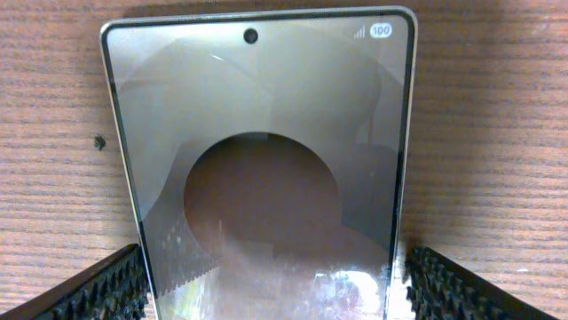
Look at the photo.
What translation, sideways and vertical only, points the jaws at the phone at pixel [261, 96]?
0.6cm to the left / 5.4cm up

